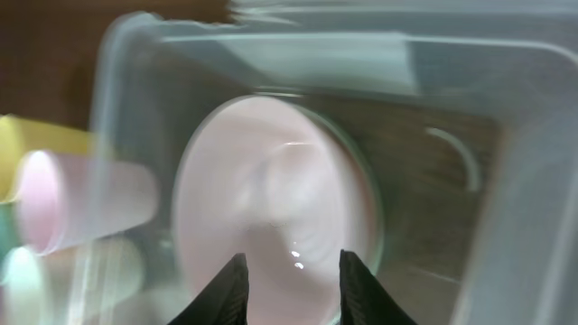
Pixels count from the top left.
Q: If a vertical line through the gripper splits the frame and I delete the piece lacking the cup, is it the left or right piece that gets deleted?
(A) left
(B) right
A: (B) right
Q: If the robot shifts sideways to the camera's right, does it go away from or toward the container at pixel (x=466, y=66)?
(A) toward
(B) away from
A: (A) toward
